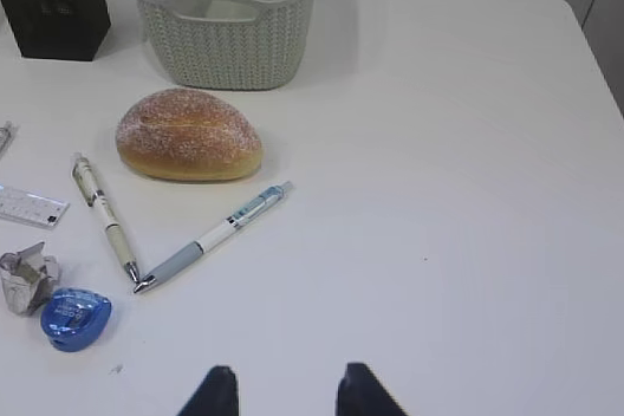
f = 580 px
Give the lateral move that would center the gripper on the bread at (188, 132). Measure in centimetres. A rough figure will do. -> left: 6cm
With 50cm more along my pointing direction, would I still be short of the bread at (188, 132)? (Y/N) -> N
